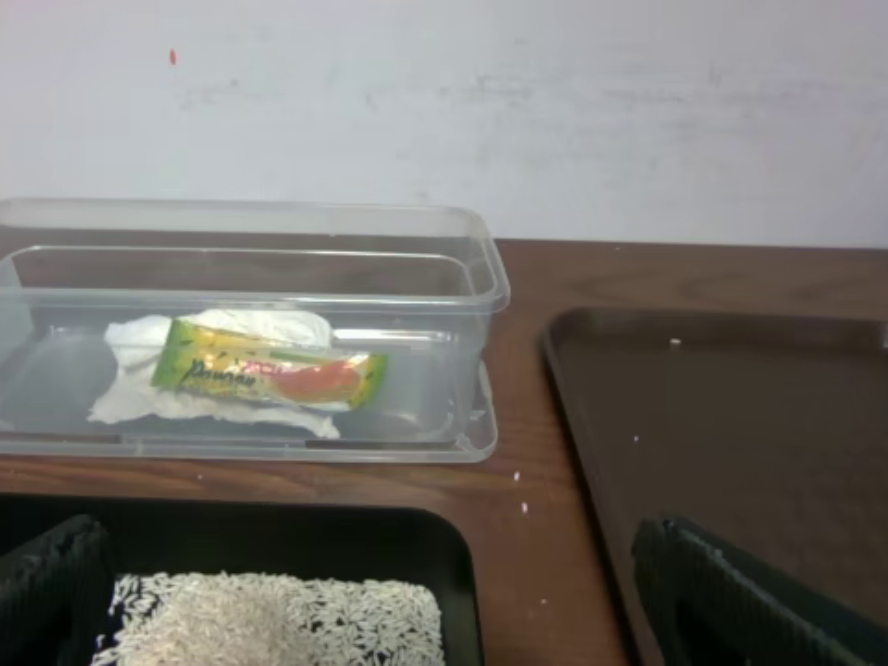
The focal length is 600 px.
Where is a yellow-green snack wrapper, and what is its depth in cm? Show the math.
Pixel: (224, 363)
Endpoints: (162, 352), (378, 389)
Apparent size = √((378 − 162)² + (389 − 352)²) = 219 px
True size ≈ 11.4 cm
Depth = focal length × true size / apparent size = 600 × 11.4 / 219 = 31.2 cm
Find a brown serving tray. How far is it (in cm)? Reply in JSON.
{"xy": [763, 426], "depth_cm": 36.5}
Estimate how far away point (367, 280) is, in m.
0.412
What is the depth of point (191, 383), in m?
0.322
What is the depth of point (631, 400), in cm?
38.8
